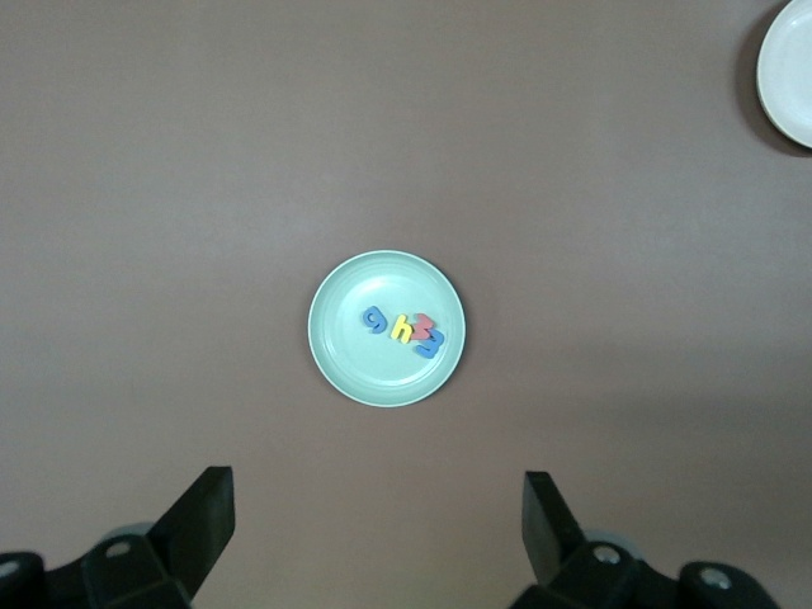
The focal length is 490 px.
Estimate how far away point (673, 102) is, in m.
0.613
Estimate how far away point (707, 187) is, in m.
0.617
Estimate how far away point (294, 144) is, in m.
0.638
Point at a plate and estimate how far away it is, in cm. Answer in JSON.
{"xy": [376, 368], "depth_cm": 65.0}
